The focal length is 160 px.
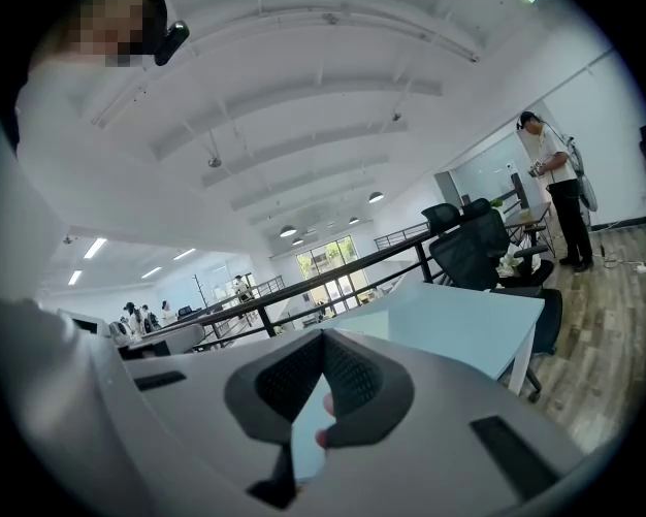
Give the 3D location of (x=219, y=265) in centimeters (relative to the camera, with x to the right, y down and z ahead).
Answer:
(-385.4, 29.7, 516.0)

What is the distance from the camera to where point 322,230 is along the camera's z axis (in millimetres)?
7193

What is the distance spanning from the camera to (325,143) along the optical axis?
10.328 ft

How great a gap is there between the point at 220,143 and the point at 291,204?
3.70 m

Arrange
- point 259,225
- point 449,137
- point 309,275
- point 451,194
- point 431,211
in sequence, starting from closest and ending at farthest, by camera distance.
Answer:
point 431,211, point 449,137, point 451,194, point 259,225, point 309,275

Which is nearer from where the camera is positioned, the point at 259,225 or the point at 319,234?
the point at 259,225

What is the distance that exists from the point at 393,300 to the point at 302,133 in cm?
363.9

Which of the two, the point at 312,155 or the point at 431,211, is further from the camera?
the point at 312,155

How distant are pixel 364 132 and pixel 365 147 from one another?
806 mm

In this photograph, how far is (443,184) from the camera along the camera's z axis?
12.676ft

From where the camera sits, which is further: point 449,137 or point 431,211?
point 449,137

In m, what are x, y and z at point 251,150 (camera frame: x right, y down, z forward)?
(-1.529, -2.285, 2.694)

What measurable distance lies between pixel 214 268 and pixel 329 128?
19.129ft

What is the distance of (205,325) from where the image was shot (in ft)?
3.57

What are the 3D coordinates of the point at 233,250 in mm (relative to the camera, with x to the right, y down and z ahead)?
(-2588, -223, 4140)

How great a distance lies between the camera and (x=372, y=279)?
802.5cm

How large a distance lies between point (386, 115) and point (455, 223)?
3762 mm

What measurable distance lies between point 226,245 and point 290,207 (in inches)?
114.05

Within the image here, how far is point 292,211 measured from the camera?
19.537 feet

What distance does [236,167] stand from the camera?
2897 millimetres

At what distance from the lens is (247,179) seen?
353.9cm

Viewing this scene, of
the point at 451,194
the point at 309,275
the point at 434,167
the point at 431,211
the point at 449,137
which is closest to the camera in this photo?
the point at 431,211

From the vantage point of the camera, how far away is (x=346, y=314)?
969 mm
